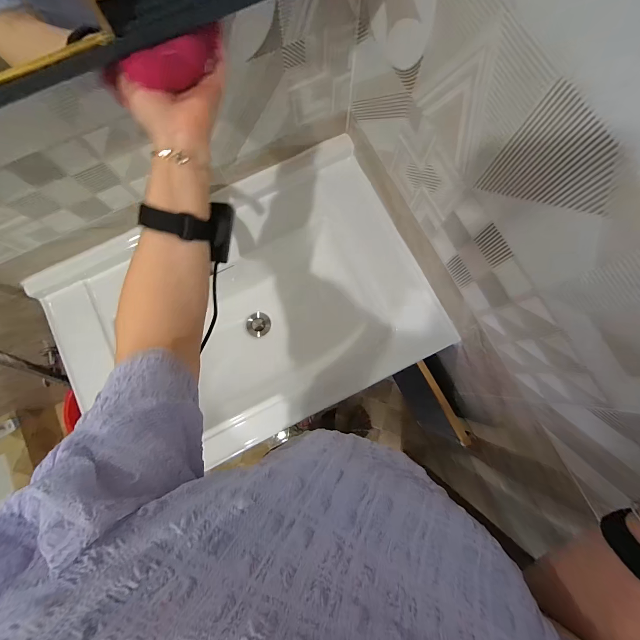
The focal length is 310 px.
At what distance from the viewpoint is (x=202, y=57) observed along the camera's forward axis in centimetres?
30.2

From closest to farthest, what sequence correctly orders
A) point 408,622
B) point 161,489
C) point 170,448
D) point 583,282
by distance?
point 408,622, point 161,489, point 170,448, point 583,282

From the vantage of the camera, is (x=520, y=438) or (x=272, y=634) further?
(x=520, y=438)

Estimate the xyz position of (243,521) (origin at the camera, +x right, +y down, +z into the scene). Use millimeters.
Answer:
(-47, 125, 192)

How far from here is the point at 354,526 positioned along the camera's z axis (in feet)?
0.714

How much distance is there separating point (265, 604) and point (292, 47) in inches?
23.42

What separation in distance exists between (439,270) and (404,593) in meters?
0.472

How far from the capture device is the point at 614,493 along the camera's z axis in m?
0.395

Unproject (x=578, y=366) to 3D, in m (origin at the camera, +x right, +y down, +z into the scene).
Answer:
(0.299, 0.053, 0.357)

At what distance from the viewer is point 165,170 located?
0.296m

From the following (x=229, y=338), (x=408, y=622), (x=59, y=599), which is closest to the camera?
(x=59, y=599)

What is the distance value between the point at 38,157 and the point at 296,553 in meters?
0.544

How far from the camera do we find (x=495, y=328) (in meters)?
0.473

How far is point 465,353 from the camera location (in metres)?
0.604

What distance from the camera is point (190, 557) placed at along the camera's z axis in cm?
16.7

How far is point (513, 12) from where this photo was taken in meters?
0.249

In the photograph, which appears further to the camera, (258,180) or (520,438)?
(258,180)

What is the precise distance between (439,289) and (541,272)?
23.6cm

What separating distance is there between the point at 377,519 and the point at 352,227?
21.62 inches

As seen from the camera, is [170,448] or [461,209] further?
[461,209]

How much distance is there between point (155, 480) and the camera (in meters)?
0.201

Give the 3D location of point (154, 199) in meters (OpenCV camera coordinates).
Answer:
(-0.162, -0.119, 0.303)

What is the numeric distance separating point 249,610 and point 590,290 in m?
0.372
